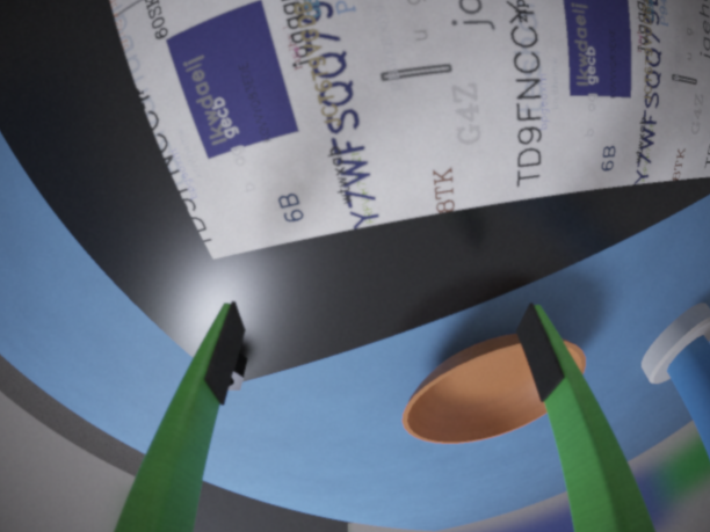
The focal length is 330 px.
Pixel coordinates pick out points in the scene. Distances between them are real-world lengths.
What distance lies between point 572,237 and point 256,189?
13.7 centimetres

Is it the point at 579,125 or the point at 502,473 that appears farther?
the point at 502,473

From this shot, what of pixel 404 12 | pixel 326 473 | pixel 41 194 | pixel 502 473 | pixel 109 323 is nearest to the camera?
pixel 404 12

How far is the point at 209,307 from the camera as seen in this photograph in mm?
147

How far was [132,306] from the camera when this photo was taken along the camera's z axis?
14.7 centimetres

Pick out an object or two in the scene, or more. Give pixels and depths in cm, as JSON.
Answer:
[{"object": "bowl", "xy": [478, 394], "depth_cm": 19.8}]

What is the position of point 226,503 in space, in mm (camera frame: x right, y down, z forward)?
(-447, 828, 869)

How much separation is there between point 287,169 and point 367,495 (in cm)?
43.9

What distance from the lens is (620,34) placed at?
7.2 centimetres

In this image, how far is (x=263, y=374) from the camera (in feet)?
0.594

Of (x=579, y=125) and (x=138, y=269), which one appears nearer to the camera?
(x=579, y=125)

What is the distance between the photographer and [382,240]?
0.127 meters

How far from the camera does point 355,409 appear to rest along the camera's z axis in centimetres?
20.9

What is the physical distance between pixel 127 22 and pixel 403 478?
0.436m

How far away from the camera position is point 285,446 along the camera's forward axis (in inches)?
9.91

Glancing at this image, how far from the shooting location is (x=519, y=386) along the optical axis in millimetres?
193

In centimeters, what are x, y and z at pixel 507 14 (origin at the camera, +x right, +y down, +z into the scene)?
(4.9, -8.1, 7.5)

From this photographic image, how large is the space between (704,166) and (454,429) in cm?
23.2
